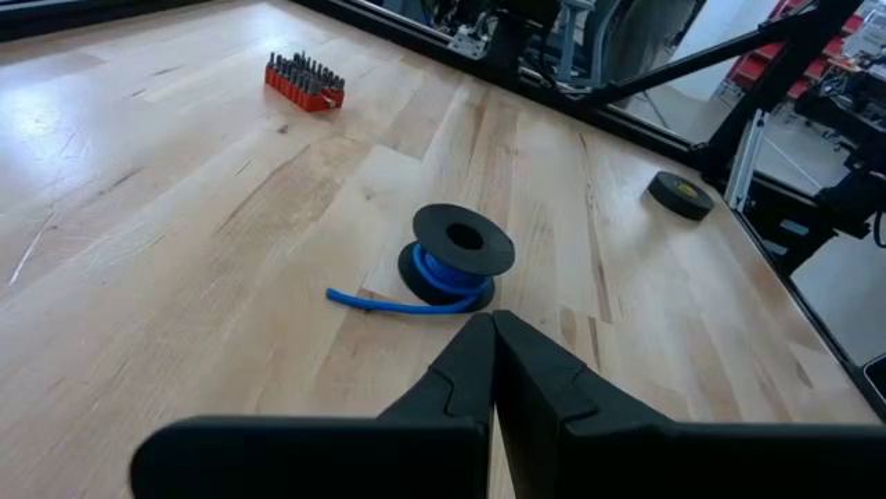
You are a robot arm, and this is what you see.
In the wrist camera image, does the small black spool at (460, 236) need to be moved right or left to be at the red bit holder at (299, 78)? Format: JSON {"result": "left"}
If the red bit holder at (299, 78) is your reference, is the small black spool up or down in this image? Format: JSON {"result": "down"}
